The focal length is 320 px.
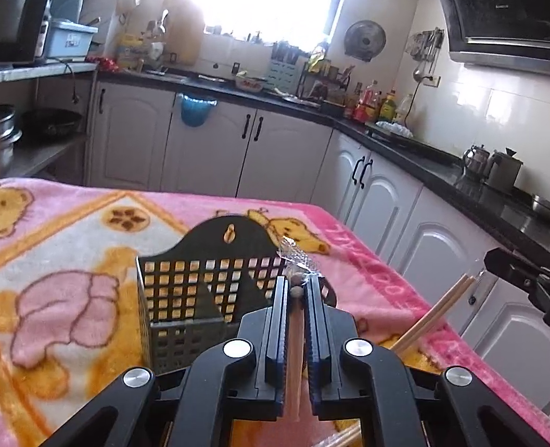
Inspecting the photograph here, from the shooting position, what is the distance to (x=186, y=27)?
1.70m

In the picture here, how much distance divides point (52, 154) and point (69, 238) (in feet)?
2.92

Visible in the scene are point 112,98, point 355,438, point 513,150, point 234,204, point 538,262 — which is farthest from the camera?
point 112,98

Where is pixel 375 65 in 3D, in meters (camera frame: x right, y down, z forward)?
(0.698, -1.105, 1.973)

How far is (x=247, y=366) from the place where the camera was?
0.07 meters

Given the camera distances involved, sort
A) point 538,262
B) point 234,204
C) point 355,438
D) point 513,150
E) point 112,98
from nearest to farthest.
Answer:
point 355,438
point 538,262
point 234,204
point 513,150
point 112,98

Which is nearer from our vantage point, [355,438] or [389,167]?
[355,438]

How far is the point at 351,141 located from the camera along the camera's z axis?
1.41 m

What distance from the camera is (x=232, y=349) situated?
0.251ft

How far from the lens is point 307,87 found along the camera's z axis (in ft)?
6.30

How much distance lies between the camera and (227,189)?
1686 millimetres

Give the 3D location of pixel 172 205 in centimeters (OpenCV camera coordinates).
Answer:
(-20.8, -3.5, 62.9)

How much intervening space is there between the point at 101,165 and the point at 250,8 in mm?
1398

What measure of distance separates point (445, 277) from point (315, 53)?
66.96 inches

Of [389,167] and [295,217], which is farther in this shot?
[389,167]

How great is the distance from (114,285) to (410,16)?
246.6cm

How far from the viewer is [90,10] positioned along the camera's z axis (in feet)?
4.23

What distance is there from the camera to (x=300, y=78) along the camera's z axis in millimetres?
1955

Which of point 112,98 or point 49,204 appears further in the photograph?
point 112,98

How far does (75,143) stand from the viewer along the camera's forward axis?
1252 mm

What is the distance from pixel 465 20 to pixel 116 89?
178.2cm

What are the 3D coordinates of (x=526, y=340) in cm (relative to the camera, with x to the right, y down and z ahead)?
(50.7, 24.5, 47.2)

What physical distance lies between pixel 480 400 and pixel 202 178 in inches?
65.40
